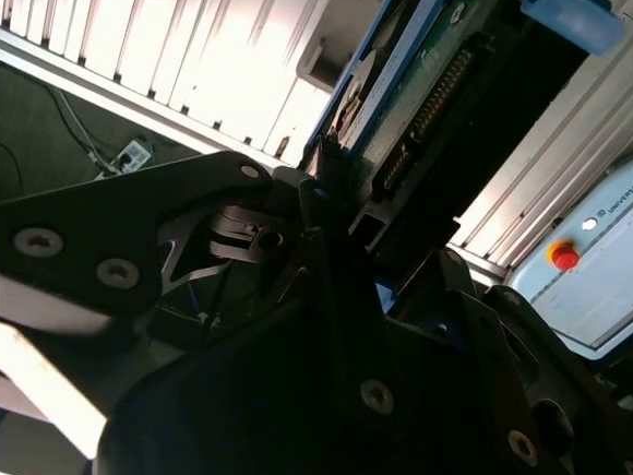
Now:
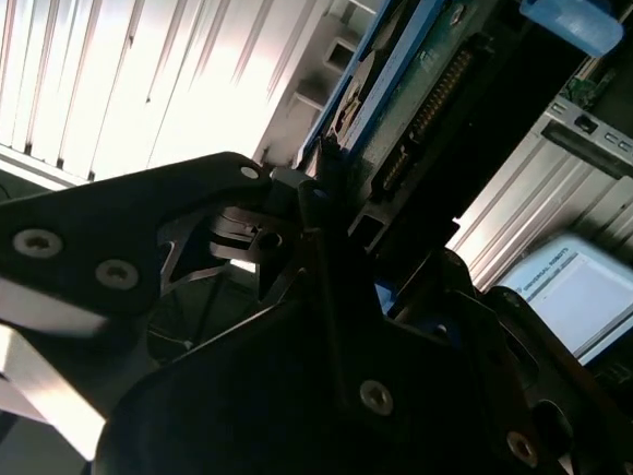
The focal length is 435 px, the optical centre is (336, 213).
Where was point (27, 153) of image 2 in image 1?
[45, 48]
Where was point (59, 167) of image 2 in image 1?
[81, 66]
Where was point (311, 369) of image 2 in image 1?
on the gripper
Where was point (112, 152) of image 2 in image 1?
[143, 45]
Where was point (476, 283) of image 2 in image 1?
[547, 211]
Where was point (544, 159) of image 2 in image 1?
out of view
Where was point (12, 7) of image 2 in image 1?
out of view
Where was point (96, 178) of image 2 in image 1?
[123, 79]
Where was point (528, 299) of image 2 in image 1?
[611, 225]
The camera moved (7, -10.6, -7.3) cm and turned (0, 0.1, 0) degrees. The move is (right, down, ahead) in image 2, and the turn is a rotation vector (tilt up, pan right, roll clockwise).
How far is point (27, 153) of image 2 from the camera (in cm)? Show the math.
Same point in image 1: (45, 48)
Lens distortion: small
With the camera's turn undone = (45, 48) rotated by (0, -0.1, 0) degrees = (44, 48)
Parallax in y = 48 - 153 = -105 px
Pixels from centre = 48 - 213 = -165 px
Depth = (focal length * move down - pixels from centre * move ahead) / parallax = (435 * (-10.6) - (-165) * (-7.3)) / (-105) = (-4611 - 1204.5) / (-105) = -5815.5 / (-105) = 55.4 cm
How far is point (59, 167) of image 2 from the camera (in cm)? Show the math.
Same point in image 1: (81, 66)
Lens distortion: small
With the camera's turn undone = (81, 66) rotated by (0, -0.1, 0) degrees = (80, 66)
Parallax in y = 66 - 167 = -101 px
Pixels from centre = 66 - 213 = -147 px
Depth = (focal length * move down - pixels from centre * move ahead) / parallax = (435 * (-10.6) - (-147) * (-7.3)) / (-101) = (-4611 - 1073.1) / (-101) = -5684.1 / (-101) = 56.3 cm
